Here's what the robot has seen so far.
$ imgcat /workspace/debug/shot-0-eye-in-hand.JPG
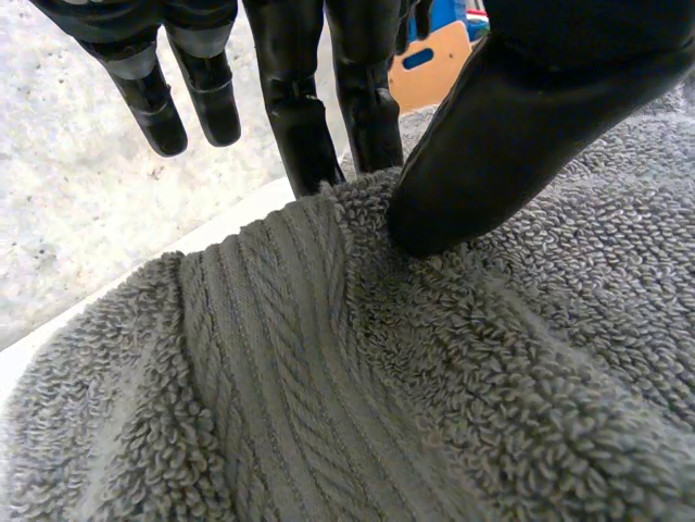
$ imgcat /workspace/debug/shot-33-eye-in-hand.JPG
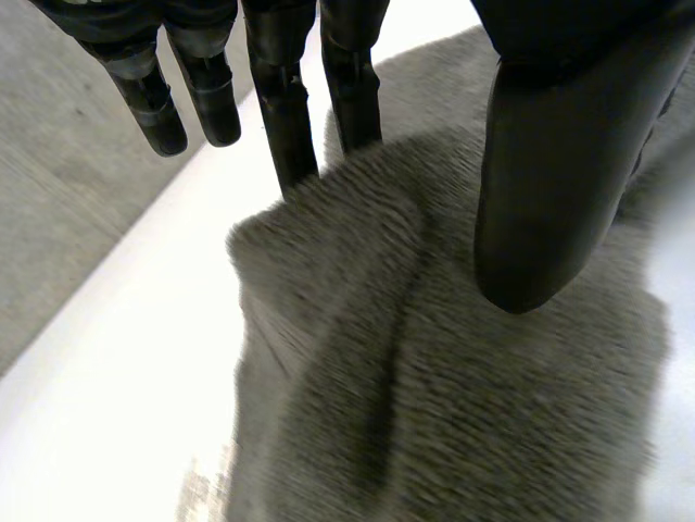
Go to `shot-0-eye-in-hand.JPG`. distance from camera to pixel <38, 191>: 532 millimeters
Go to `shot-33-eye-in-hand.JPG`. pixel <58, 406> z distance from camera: 406 millimeters
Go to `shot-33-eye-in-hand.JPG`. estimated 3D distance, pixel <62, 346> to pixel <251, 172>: 300 millimeters
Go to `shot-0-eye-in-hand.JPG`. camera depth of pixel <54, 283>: 535 millimeters
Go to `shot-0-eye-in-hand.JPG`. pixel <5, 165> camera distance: 508 millimeters
